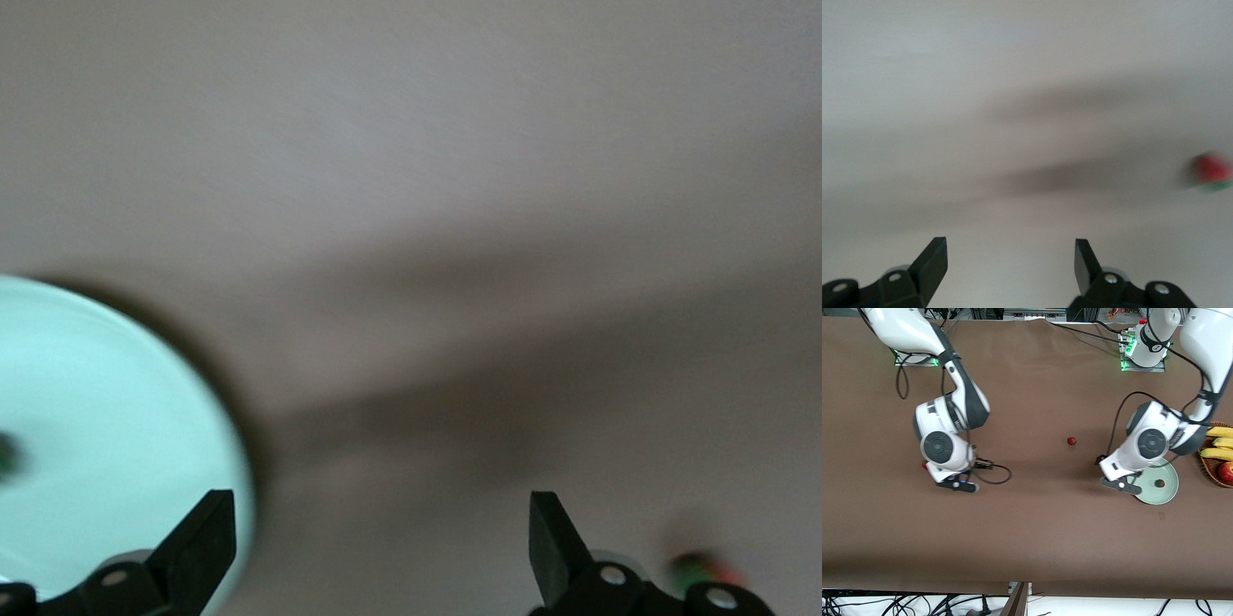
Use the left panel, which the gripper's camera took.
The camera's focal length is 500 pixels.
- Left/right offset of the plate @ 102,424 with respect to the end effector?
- Left 14.3 centimetres
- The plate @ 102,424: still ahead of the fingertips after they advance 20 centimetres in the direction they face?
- Nope
